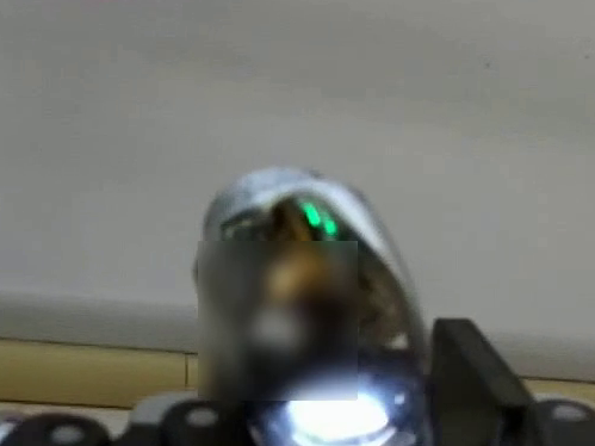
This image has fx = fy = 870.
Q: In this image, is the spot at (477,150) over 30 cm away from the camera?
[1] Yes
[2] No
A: 1
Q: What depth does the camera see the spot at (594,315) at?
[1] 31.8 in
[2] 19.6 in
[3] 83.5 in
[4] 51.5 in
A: 2
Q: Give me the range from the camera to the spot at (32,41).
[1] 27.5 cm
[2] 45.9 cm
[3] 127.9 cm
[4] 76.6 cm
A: 2
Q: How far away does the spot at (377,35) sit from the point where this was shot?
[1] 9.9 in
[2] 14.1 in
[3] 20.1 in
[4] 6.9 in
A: 3
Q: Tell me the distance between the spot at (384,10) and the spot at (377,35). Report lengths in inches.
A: 0.6 in.
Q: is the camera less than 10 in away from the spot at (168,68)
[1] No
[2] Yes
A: 1
